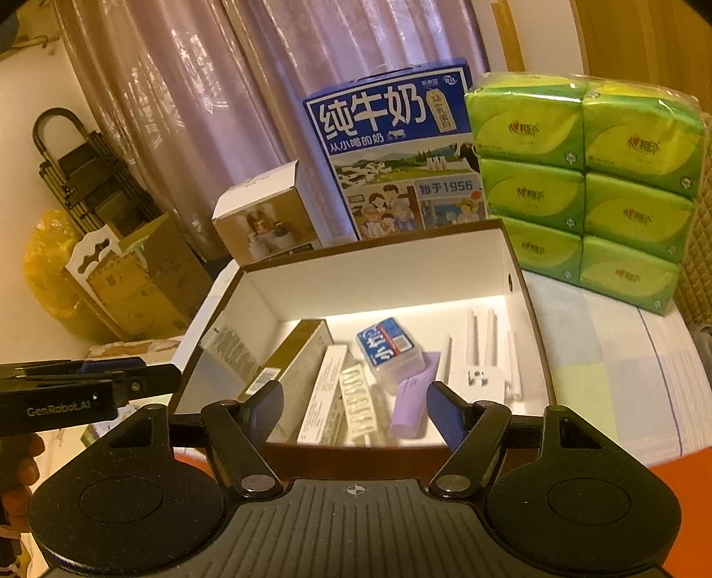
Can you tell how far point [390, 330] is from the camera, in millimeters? Approx. 378 mm.
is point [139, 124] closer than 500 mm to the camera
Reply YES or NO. NO.
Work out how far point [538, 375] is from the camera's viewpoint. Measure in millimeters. Approx. 226 mm.
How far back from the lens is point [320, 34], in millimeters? Approx. 937 mm.
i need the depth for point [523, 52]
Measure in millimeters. Approx. 534 mm.
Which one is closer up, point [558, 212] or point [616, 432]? Point [616, 432].
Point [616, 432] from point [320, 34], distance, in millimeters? Approx. 1407 mm.
